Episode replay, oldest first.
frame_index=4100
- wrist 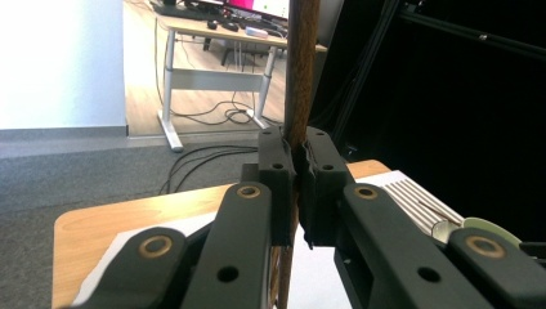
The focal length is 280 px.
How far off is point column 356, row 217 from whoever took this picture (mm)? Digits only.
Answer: 66
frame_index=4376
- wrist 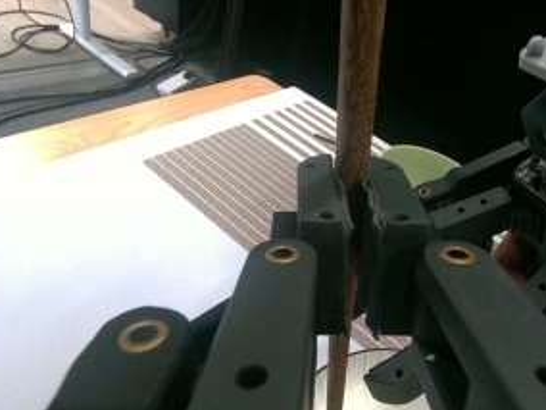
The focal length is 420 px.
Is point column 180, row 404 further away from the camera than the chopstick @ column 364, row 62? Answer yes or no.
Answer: no
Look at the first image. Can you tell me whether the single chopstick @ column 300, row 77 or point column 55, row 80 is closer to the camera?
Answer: single chopstick @ column 300, row 77
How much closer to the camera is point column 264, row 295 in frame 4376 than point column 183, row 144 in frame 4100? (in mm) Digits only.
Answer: 1732
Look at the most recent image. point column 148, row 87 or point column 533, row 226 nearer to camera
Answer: point column 533, row 226
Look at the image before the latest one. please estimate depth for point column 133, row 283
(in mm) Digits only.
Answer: 49
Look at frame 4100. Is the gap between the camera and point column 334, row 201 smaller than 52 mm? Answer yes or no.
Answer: no
